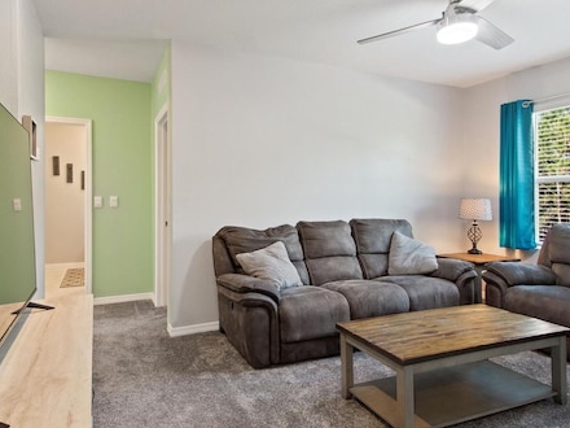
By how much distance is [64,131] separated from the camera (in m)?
6.87

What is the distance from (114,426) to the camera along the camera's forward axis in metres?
2.15

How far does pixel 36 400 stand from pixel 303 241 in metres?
2.81

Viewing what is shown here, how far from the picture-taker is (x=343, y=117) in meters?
4.31

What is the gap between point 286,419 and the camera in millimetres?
2205

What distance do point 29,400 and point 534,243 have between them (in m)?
4.62

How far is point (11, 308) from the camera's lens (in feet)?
4.83

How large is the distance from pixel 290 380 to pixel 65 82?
12.6 feet

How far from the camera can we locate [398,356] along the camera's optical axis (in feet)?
6.46

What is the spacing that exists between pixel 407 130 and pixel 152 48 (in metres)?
2.94

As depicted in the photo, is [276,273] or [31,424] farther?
[276,273]

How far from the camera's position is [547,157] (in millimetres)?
4260

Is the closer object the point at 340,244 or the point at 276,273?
the point at 276,273

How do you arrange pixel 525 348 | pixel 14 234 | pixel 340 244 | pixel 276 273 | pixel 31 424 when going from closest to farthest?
1. pixel 31 424
2. pixel 14 234
3. pixel 525 348
4. pixel 276 273
5. pixel 340 244

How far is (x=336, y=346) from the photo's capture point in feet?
10.1

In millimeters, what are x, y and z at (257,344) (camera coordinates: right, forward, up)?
(-195, 2824, -896)

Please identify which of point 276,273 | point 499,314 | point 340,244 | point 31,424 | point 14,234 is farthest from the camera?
point 340,244

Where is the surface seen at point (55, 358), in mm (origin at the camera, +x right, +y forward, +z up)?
(-816, 1430, -509)

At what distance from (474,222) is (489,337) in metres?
2.96

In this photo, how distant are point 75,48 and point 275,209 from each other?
7.79ft

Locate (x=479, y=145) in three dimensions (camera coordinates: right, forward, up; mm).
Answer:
(2363, 4867, 833)

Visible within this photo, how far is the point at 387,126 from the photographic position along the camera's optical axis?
4.57 m

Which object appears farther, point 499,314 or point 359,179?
point 359,179
